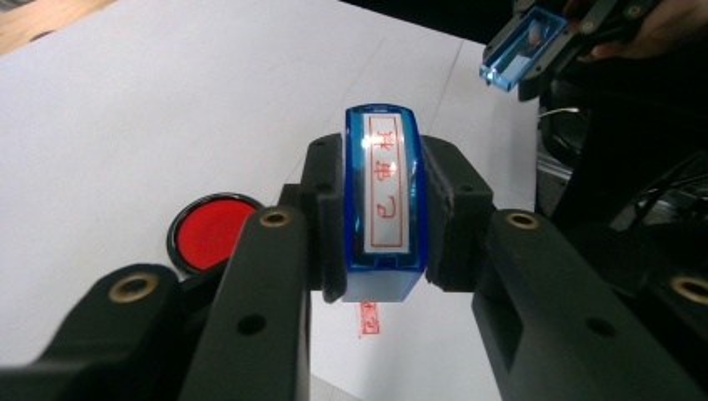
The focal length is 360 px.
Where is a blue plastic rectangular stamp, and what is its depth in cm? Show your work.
Location: (510, 60)
Edges: (509, 36), (536, 59)
Span in the image = sqrt((536 - 509)^2 + (59 - 36)^2) = 35 px
Real span: about 2.2 cm
Distance = focal length * real span / span in the image = 360 * 2.2 / 35 = 22.6 cm
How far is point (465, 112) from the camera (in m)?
0.382
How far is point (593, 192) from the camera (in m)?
0.406
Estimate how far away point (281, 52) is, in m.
0.400
